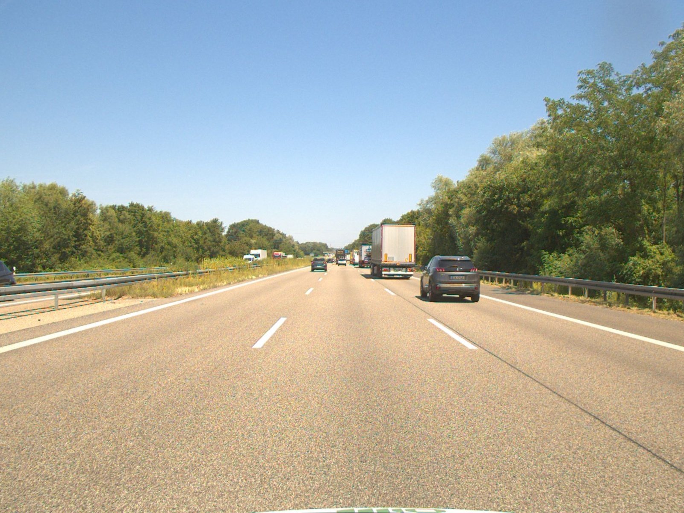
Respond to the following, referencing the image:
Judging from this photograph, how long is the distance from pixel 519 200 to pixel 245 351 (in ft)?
131

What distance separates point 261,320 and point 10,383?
8606 mm

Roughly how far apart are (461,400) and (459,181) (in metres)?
71.2

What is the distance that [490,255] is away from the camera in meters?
58.3

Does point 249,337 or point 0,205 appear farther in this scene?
point 0,205

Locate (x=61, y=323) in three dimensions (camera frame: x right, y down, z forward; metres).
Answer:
(-6.32, 1.44, 15.70)

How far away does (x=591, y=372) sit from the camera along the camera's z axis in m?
9.36

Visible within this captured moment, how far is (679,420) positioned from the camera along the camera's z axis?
21.5 feet

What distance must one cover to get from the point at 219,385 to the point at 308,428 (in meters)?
2.29

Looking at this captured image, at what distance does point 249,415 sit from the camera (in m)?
6.68

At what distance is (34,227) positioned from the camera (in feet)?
203

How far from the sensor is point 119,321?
643 inches

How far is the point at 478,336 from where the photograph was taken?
44.8 ft

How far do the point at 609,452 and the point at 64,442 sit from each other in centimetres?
439

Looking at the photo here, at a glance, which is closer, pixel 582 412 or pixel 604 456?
pixel 604 456

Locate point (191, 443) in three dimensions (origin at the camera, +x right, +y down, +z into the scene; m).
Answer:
(-1.25, 1.48, 5.76)

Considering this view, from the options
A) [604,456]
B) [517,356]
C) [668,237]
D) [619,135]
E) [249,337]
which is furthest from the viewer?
[619,135]

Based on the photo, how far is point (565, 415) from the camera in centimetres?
674

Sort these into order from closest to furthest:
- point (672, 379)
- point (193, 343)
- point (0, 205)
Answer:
point (672, 379) → point (193, 343) → point (0, 205)

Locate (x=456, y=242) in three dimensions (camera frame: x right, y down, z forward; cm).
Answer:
(1279, -153, 7693)

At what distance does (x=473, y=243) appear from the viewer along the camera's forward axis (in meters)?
61.7

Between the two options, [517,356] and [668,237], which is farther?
[668,237]

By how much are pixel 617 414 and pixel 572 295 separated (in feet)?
74.6
